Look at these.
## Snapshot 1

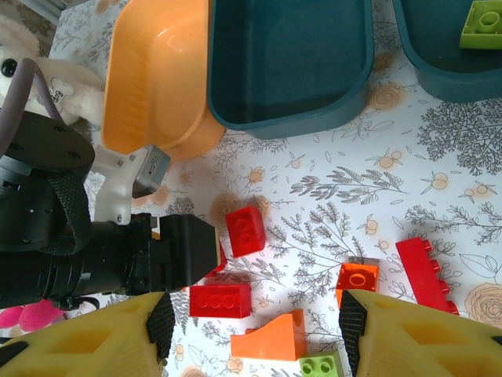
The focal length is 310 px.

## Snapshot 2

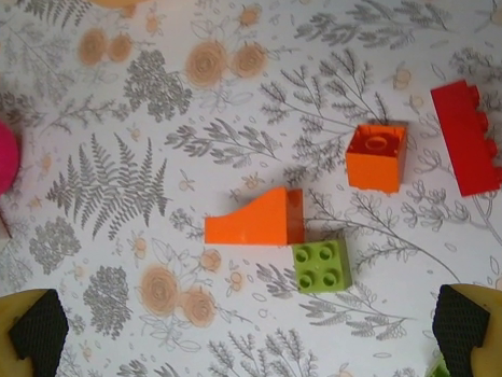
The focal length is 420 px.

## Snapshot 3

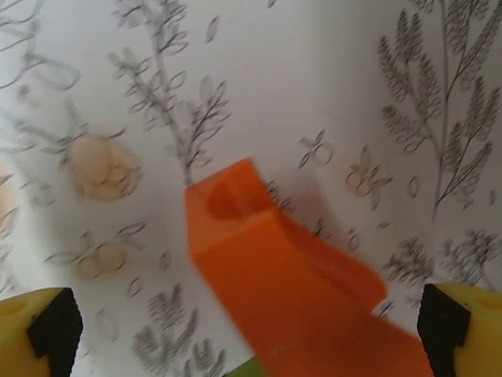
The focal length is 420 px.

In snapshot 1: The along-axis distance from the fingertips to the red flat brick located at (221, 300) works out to 0.163 meters.
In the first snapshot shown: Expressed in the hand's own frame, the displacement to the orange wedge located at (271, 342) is 0.015 meters to the right, 0.164 meters down and 0.116 meters forward.
